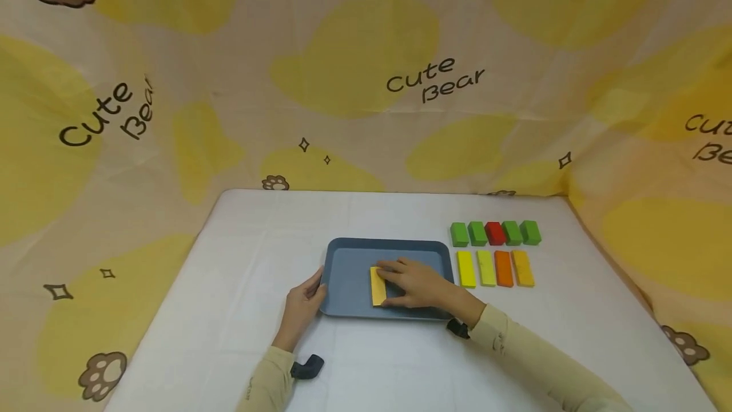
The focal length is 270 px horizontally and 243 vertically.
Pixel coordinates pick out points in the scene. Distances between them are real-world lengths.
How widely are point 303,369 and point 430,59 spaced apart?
2.067 ft

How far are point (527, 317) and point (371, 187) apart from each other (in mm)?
488

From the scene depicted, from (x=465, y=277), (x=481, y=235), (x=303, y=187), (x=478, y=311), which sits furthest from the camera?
(x=303, y=187)

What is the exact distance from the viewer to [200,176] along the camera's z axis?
618 mm

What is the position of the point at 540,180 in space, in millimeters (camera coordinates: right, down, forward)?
(435, -71, 688)

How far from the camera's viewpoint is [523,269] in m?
0.60

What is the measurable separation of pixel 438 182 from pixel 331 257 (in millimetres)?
356

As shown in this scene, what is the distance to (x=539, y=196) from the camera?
2.496 feet

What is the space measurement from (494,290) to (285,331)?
1.403ft

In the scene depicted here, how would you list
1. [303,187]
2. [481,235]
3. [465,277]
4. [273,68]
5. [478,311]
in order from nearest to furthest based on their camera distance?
[478,311], [273,68], [465,277], [481,235], [303,187]

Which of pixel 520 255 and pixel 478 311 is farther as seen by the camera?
pixel 520 255

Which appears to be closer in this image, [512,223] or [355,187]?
[512,223]

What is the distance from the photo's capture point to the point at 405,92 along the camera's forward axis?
53.2 cm

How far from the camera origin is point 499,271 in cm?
60.8

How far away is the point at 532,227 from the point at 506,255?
0.353 ft

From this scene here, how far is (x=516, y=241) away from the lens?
0.65 meters

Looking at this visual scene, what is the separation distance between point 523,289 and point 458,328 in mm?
192

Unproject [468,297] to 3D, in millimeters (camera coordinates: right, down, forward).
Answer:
(170, 176, 466)

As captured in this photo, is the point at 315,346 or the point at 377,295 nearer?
the point at 315,346

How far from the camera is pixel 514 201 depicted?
756mm

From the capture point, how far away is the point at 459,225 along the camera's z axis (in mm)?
668

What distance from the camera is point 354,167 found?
0.70 metres

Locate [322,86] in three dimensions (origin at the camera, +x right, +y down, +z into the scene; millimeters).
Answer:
(-92, -257, 526)
